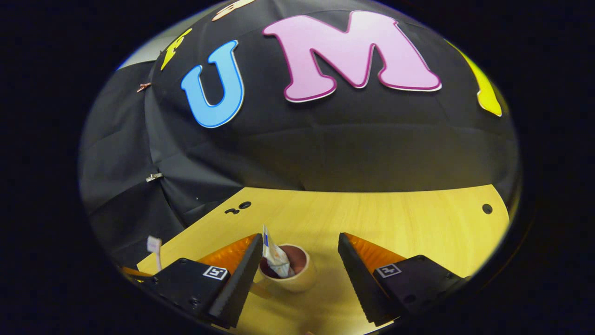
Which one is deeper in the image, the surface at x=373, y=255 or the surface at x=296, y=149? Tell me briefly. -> the surface at x=296, y=149
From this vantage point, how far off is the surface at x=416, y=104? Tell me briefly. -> Depth: 8.7 inches.
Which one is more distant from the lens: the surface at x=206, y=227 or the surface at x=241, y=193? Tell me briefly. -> The surface at x=241, y=193 is the farther one.
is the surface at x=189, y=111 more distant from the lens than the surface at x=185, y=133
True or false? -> False
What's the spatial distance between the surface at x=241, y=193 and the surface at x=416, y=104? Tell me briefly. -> Just about 28.6 inches.
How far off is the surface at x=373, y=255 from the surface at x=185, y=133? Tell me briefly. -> Best guess: 31.1 inches.
